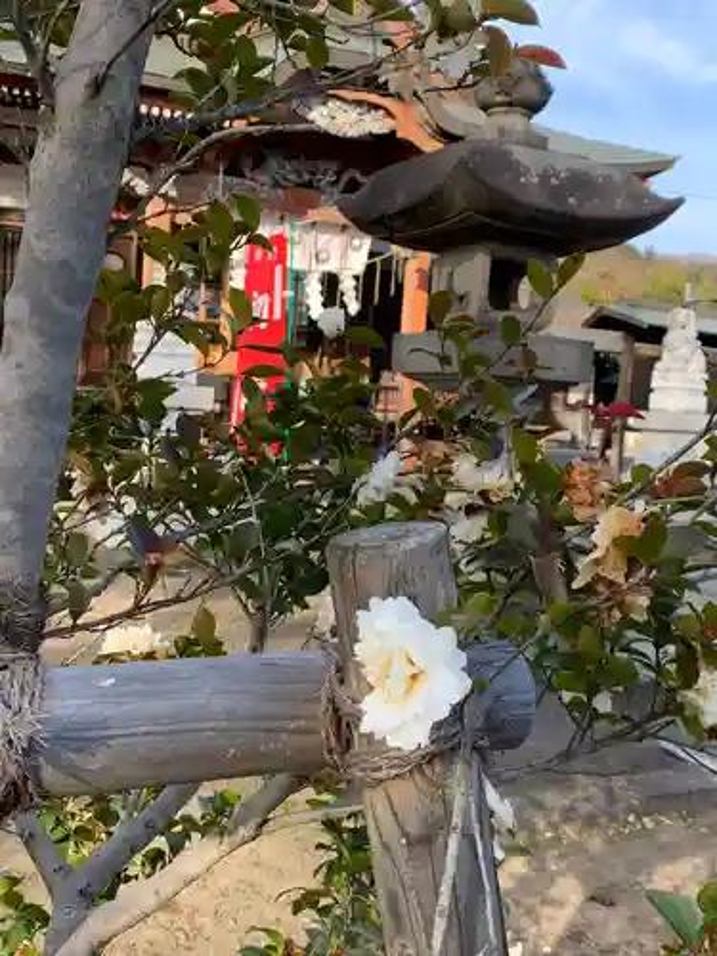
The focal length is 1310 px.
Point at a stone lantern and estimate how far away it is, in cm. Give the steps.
Position in the image: (503, 224)
Endpoints: (450, 389), (542, 71)
Size in pixels = √((542 - 450)² + (389 - 71)²) = 331 px
Actual size ≈ 121.2 cm
Distance = focal length × actual size / size in pixels = 1310 × 121.2 / 331 = 479.7 cm
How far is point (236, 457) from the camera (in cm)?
284.2
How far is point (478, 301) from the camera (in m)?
4.973
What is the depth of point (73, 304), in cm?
220.9
